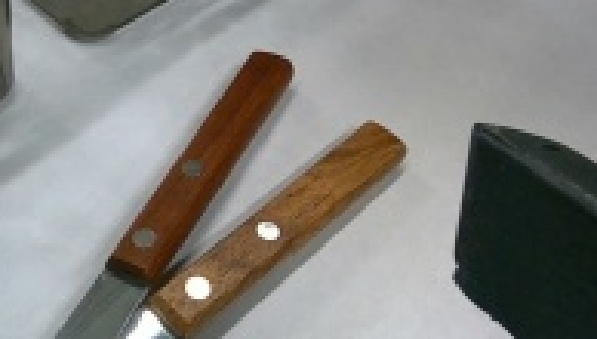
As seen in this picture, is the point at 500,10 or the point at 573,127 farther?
the point at 500,10

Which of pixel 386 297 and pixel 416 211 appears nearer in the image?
pixel 386 297

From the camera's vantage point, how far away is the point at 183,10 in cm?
24.4

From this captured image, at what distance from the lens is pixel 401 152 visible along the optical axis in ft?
0.70

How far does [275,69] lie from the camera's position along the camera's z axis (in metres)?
0.22

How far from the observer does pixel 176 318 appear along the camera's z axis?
0.16 metres

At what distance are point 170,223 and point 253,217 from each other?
0.076 ft

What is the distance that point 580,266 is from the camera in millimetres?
85

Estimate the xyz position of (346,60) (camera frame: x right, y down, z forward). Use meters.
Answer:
(0.017, -0.040, 0.250)

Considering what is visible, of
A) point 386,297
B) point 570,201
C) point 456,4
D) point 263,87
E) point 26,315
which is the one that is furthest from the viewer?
point 456,4

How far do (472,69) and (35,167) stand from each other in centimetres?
16.6

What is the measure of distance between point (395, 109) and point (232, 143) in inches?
2.74

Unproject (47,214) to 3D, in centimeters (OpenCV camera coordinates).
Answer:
(-6.9, 1.3, 17.6)

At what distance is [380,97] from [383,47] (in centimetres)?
2.9

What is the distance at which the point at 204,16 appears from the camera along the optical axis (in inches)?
9.67

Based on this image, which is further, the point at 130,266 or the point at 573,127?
the point at 573,127

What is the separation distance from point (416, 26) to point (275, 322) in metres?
0.15

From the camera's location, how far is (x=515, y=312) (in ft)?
0.32

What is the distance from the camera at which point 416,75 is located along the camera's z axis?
0.26 m

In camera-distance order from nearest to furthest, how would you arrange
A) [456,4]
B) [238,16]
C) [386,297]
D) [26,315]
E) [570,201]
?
[570,201]
[26,315]
[386,297]
[238,16]
[456,4]

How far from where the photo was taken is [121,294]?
0.16m

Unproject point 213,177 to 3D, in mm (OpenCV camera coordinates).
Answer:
(-24, 2, 185)

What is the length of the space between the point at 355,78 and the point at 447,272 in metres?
0.08
